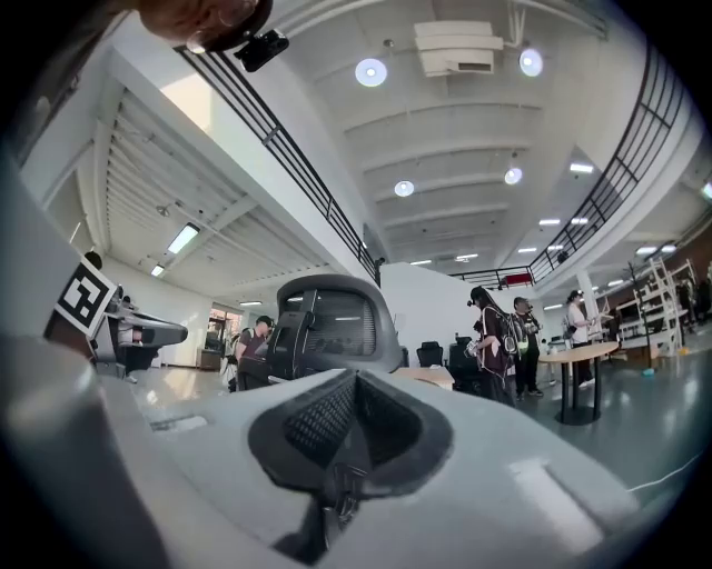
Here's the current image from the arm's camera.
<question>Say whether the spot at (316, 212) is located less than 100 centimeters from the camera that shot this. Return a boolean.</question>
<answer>False</answer>
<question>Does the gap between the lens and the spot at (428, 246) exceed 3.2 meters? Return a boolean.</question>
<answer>True</answer>
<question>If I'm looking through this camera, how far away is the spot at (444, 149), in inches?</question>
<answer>The depth is 138.3 inches.</answer>
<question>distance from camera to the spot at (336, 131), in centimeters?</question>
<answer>I'd estimate 298.8 centimeters.</answer>
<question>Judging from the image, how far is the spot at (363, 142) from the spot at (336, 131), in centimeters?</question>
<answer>I get 86.2 centimeters.</answer>
